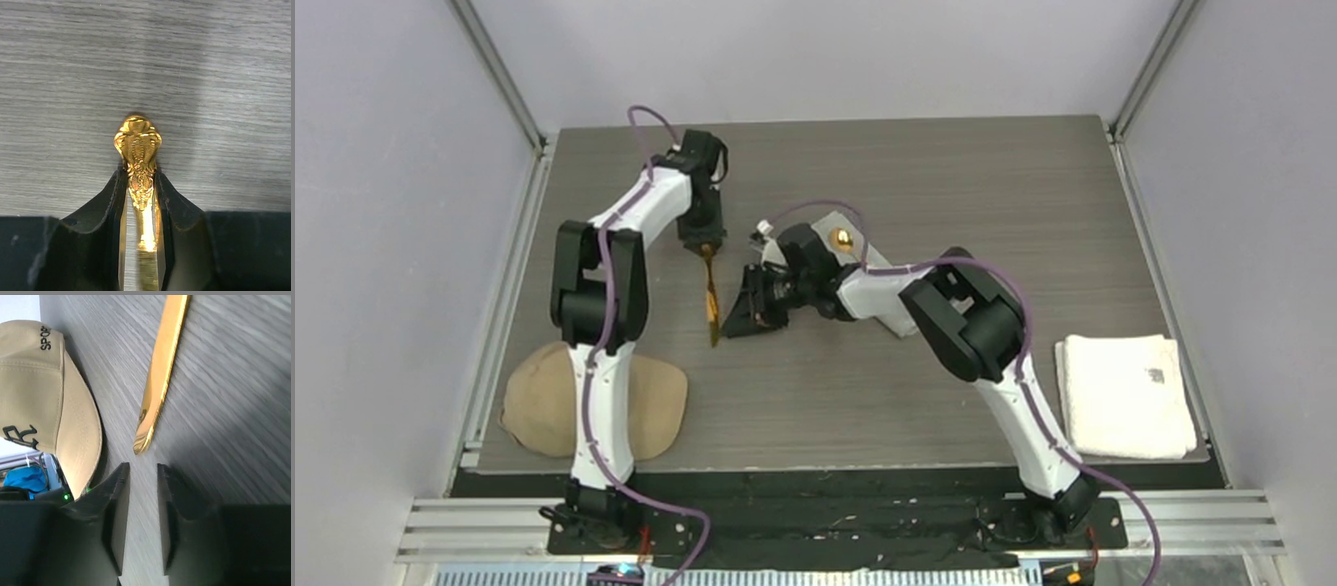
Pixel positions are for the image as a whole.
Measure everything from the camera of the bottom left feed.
Question: fingertips—the tan cap at [31, 398] distance?
Answer: 176 mm

